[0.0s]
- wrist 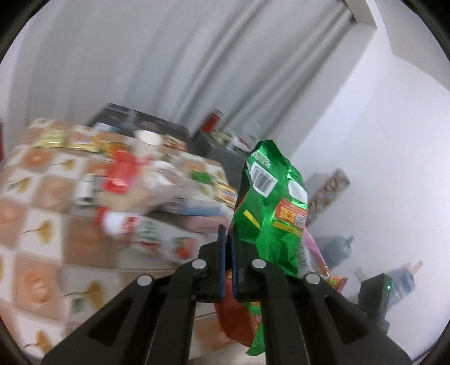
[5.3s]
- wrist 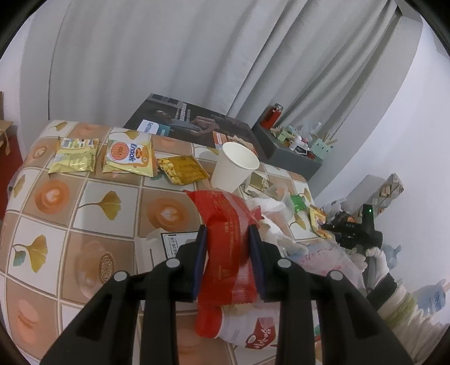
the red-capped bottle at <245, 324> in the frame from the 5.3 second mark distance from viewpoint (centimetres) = 13.2
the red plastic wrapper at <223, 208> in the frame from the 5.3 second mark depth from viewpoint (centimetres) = 11.7
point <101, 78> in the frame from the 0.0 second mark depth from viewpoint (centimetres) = 69.9
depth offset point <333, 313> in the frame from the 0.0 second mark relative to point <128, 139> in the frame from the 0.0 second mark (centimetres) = -45.7
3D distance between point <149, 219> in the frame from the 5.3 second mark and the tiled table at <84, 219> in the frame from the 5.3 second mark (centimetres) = 10.0
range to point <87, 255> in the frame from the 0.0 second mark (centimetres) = 20.3
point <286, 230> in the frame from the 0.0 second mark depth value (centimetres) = 11.8
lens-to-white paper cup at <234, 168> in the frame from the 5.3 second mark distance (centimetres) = 29.1
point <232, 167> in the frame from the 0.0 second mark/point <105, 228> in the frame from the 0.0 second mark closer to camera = point <105, 228> in the frame from the 0.0 second mark
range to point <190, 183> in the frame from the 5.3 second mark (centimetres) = 32.1
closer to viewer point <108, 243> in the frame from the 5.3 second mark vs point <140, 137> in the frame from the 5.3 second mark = point <108, 243> in the frame from the 5.3 second mark
